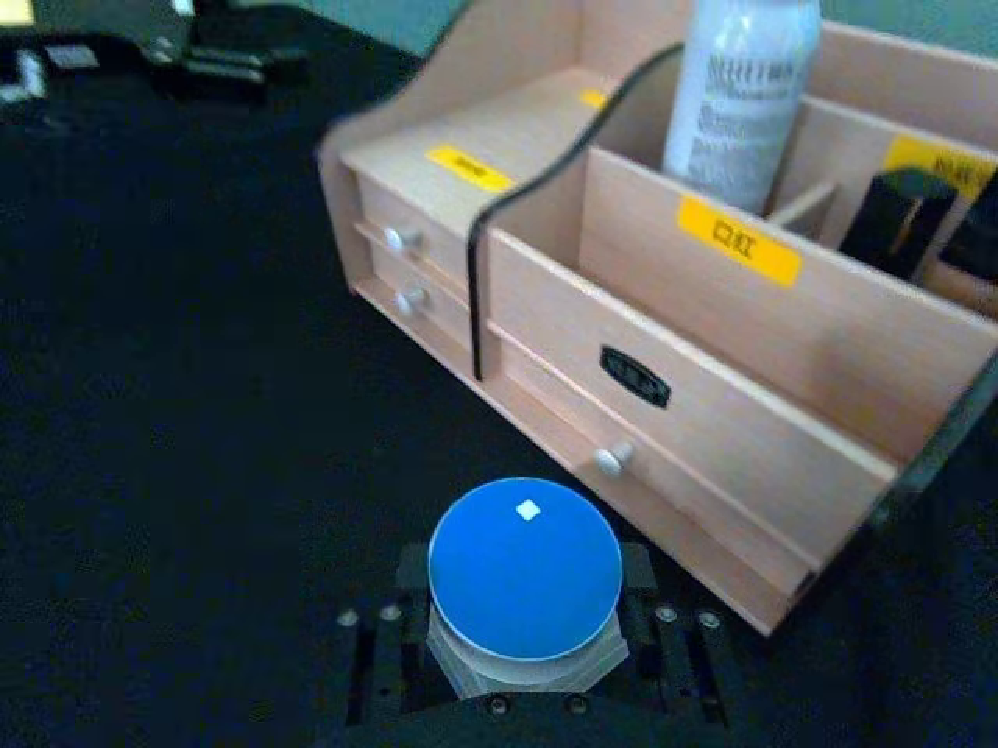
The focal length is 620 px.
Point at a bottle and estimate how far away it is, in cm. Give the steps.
Position in the image: (750, 47)
Edge pixels: (680, 78), (797, 110)
Size in the image = √((797 − 680)² + (110 − 78)²) = 121 px
Actual size ≈ 4.3 cm
Depth = focal length × actual size / size in the image = 620 × 4.3 / 121 = 22.0 cm
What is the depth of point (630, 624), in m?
0.141
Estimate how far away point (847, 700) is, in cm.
20.5
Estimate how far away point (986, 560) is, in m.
0.238
